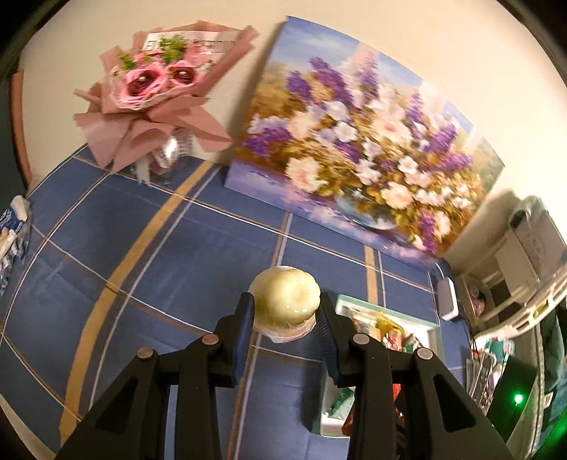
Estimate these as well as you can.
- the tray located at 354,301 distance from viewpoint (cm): 35.4
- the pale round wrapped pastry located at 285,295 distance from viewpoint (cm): 10.1
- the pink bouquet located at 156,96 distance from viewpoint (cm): 20.5
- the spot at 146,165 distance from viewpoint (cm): 32.6
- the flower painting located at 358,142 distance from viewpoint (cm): 36.7
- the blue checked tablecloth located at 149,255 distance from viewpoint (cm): 30.4
